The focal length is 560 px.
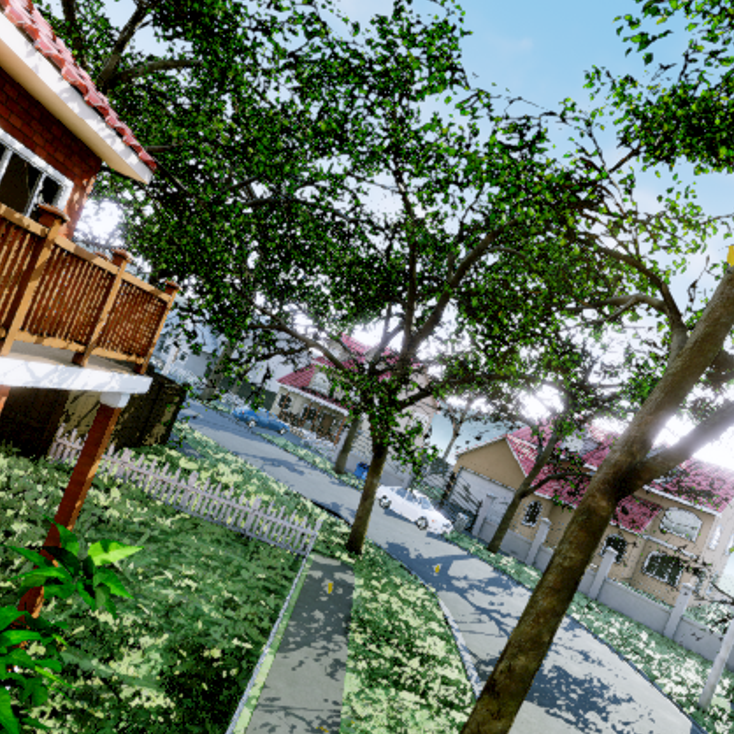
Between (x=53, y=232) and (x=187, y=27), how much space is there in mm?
12764

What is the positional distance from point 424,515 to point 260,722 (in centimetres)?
1986

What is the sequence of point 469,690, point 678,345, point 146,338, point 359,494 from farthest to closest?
point 359,494, point 469,690, point 678,345, point 146,338

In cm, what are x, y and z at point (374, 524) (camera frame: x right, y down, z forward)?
(43, 690, 2383)

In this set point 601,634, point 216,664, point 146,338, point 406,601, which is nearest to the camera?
point 146,338

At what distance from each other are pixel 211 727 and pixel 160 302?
525 cm

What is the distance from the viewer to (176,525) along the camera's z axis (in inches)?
542

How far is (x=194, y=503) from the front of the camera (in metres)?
15.5

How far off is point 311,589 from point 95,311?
31.5 ft

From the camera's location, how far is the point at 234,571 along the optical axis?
39.8 ft

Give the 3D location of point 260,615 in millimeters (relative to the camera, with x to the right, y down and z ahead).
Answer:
(-1978, 4780, 10561)

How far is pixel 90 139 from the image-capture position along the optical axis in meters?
9.17

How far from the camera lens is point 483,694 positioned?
7.10m

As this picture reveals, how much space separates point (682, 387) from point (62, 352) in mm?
6964

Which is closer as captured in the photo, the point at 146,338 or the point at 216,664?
the point at 146,338

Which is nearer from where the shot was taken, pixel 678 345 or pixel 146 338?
pixel 146 338

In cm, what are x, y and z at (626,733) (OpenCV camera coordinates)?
(577, 819, 1104)

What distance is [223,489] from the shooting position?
19281 mm

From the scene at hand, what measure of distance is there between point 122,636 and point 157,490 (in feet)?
23.5

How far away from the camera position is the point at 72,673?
23.1 ft

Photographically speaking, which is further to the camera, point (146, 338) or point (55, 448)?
point (55, 448)

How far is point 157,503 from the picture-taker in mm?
14831

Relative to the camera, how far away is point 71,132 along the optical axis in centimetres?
923
